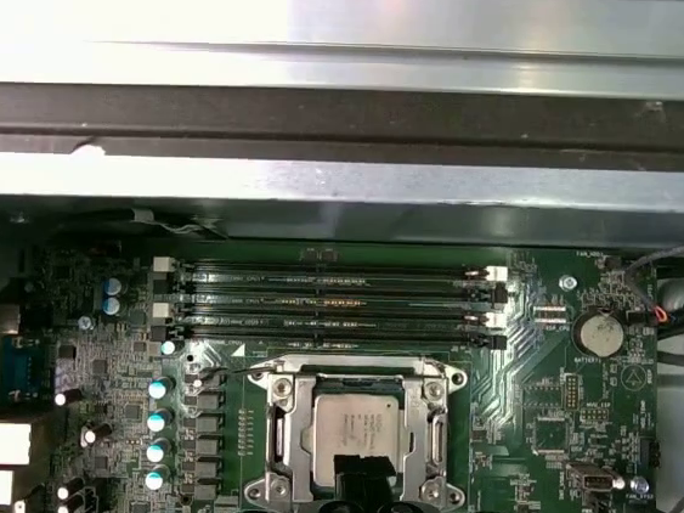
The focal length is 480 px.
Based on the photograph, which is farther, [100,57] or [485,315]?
[100,57]

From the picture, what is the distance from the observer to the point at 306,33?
26.2cm

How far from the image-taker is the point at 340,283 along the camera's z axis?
0.226 meters

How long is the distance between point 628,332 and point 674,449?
0.227 feet

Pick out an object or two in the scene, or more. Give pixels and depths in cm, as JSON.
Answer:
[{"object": "cpu cover", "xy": [280, 429], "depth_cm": 21.7}, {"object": "motherboard", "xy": [544, 401], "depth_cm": 22.7}]

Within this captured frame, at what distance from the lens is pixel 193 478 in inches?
8.57

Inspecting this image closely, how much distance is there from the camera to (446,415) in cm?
22.0

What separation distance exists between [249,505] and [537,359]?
0.152 metres

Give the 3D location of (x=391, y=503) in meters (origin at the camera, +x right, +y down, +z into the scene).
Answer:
(0.012, 0.060, 0.115)

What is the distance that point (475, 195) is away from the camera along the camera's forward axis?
0.081 m

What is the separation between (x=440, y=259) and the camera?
8.99 inches

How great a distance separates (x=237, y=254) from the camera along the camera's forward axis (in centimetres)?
22.7

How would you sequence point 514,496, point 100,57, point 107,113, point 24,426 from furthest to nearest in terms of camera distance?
point 100,57, point 514,496, point 24,426, point 107,113

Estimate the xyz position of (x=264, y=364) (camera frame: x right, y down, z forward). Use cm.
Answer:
(-3.7, 5.1, 22.3)

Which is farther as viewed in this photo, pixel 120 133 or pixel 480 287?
pixel 480 287

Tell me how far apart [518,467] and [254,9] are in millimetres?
270

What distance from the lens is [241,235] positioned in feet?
0.736

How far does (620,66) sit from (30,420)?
1.107ft
